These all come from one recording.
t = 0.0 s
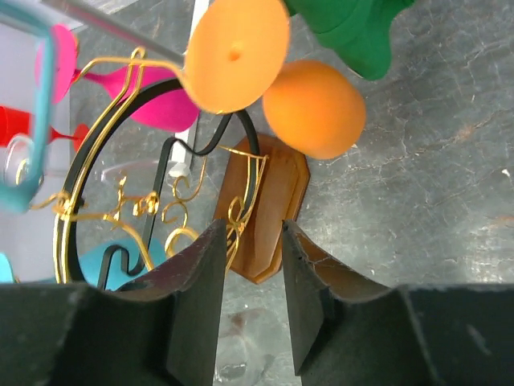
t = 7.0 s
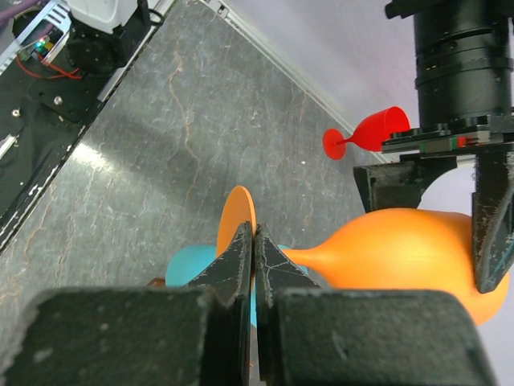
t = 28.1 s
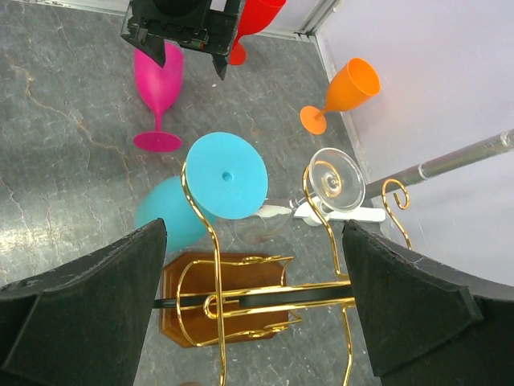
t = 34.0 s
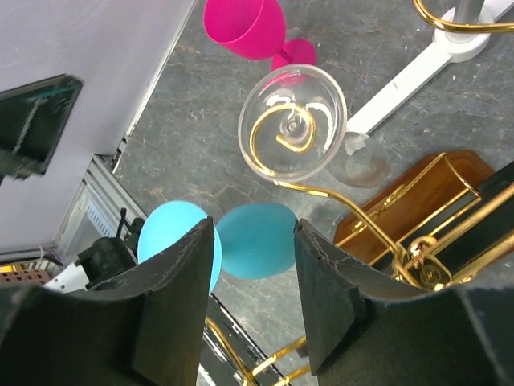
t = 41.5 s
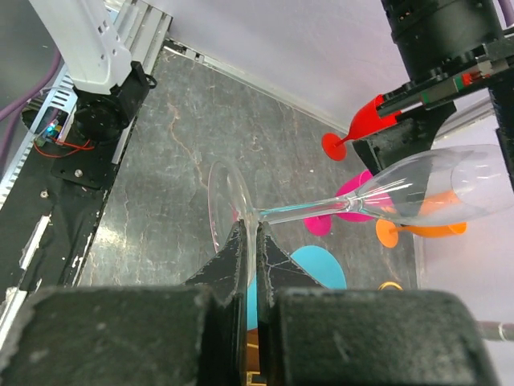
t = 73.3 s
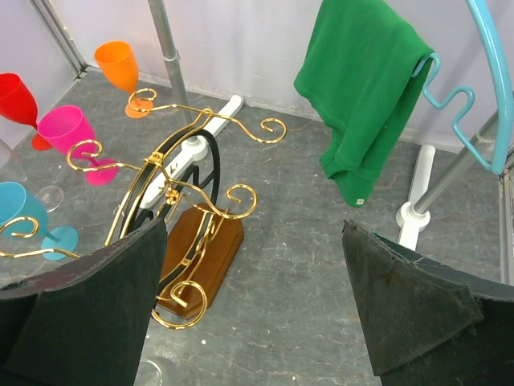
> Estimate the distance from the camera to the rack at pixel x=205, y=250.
In camera coordinates, the rack at pixel x=205, y=250 has a depth of 0.593 m.
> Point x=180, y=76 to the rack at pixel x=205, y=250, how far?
The rack at pixel x=205, y=250 lies at a distance from point x=180, y=76 of about 0.319 m.
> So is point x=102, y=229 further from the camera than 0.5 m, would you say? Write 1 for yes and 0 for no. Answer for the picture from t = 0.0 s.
1
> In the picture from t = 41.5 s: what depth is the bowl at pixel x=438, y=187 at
From the lens, the bowl at pixel x=438, y=187 is about 0.192 m away.
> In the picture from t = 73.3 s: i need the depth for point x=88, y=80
Relative to the camera, point x=88, y=80 sits at a depth of 0.901 m.
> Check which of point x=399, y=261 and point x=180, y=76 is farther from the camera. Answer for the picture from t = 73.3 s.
Of point x=399, y=261 and point x=180, y=76, the more distant from the viewpoint is point x=180, y=76.
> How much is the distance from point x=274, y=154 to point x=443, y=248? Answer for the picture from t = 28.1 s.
Measured in 3D, the distance from point x=274, y=154 to point x=443, y=248 is 0.379 m.
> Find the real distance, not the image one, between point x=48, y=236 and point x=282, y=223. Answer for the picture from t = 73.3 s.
Point x=282, y=223 lies at a distance from point x=48, y=236 of about 0.459 m.
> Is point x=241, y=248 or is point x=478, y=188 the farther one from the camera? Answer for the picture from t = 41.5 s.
Of the two, point x=241, y=248 and point x=478, y=188, the farther is point x=478, y=188.
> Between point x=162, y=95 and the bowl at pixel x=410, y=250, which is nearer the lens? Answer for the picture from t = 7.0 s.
Between the bowl at pixel x=410, y=250 and point x=162, y=95, the one that comes first in depth is the bowl at pixel x=410, y=250.
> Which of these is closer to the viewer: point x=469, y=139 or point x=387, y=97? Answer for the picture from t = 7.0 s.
Between point x=469, y=139 and point x=387, y=97, the one more in the foreground is point x=469, y=139.
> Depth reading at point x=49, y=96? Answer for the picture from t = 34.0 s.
From the lens, point x=49, y=96 is about 0.250 m away.
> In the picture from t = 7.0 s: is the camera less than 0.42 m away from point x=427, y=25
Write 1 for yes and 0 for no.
1
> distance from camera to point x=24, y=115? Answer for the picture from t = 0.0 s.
Relative to the camera, point x=24, y=115 sits at a depth of 0.626 m.
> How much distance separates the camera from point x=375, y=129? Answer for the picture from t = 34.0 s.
Relative to the camera, point x=375, y=129 sits at a depth of 0.424 m.
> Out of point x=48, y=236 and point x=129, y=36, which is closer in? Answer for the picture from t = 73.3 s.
Weighing point x=48, y=236 against point x=129, y=36 for camera distance, the nearer is point x=48, y=236.
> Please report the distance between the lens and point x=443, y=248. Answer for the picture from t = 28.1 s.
The z-distance from the camera to point x=443, y=248 is 0.603 m.
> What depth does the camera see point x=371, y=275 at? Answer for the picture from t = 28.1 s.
The distance between the lens and point x=371, y=275 is 0.113 m.
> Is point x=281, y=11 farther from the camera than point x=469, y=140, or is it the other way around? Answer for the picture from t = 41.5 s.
As for point x=281, y=11 and point x=469, y=140, the farther away is point x=469, y=140.
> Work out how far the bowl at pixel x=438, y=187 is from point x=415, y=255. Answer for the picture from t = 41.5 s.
The straight-line distance between the bowl at pixel x=438, y=187 and point x=415, y=255 is 0.664 m.
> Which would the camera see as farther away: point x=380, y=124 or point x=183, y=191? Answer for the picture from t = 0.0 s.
Between point x=380, y=124 and point x=183, y=191, the one lying at greater depth is point x=183, y=191.
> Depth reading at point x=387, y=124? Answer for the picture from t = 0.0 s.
The distance between the lens and point x=387, y=124 is 0.381 m.
